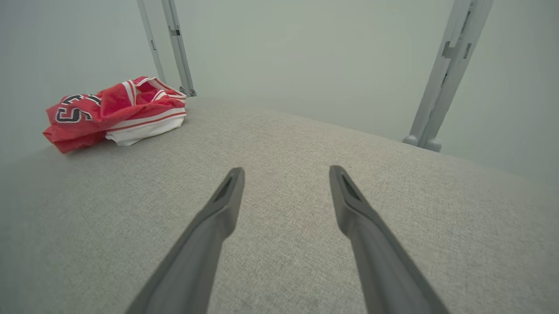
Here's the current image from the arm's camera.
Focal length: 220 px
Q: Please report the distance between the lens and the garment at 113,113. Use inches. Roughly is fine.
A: ~12 inches.
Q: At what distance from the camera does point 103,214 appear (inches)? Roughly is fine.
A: ~9 inches.
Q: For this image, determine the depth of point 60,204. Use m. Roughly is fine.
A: ~0.26 metres.
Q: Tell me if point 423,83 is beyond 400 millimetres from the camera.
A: Yes.
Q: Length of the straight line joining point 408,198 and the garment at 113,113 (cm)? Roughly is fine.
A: ~40 centimetres.
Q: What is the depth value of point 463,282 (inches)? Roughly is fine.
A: ~7 inches.
